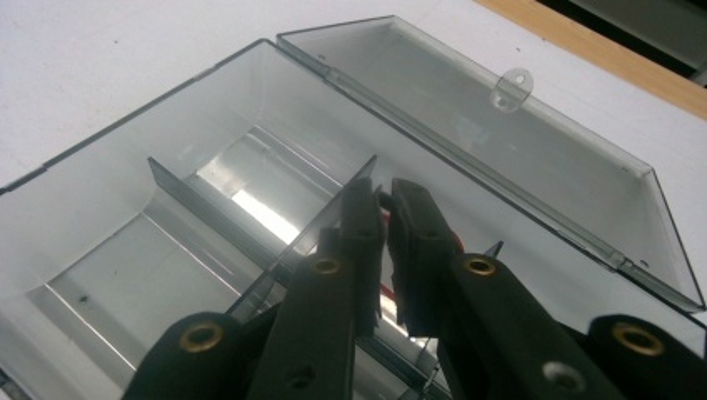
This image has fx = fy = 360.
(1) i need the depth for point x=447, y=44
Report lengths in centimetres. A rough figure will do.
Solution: 24 centimetres
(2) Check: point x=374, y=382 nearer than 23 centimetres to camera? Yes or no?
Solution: Yes
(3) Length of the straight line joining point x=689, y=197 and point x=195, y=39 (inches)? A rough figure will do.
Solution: 12 inches
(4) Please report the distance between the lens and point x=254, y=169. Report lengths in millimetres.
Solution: 159 millimetres
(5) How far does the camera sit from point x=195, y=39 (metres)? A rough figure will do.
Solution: 0.20 metres
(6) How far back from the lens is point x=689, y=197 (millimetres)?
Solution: 211 millimetres
